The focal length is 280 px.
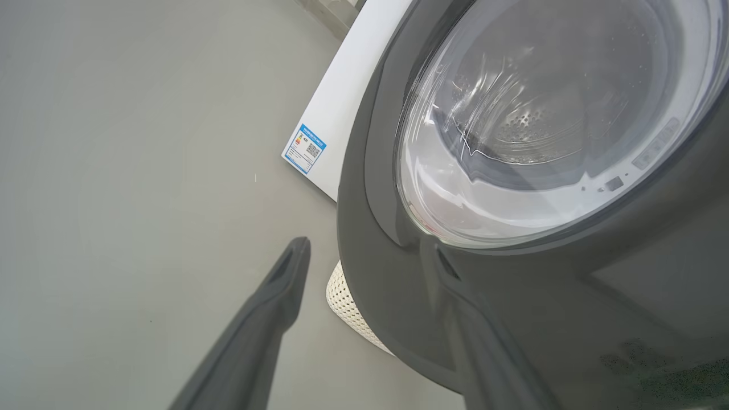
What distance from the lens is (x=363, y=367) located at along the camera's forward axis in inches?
21.01

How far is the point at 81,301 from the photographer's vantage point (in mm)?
398

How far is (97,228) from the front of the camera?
462mm

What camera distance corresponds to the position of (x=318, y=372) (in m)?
0.493

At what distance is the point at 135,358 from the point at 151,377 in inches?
1.45

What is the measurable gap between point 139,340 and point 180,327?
0.176ft

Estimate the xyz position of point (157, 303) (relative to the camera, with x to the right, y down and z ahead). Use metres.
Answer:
(-0.331, 0.172, 0.442)

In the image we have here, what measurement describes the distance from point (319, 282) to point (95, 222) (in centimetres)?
40.9

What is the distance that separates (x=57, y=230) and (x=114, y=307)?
16.6cm

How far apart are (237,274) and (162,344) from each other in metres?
0.151

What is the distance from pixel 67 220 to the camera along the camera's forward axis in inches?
17.58

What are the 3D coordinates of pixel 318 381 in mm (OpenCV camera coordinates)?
(-77, 322, 484)

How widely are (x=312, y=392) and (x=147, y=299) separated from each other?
0.312 metres

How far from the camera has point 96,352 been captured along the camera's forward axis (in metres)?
0.373

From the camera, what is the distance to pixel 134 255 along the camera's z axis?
0.467 meters

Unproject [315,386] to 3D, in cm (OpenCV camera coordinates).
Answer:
(-8.1, 32.8, 47.8)

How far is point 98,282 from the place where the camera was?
1.385 ft

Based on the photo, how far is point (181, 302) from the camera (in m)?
0.459
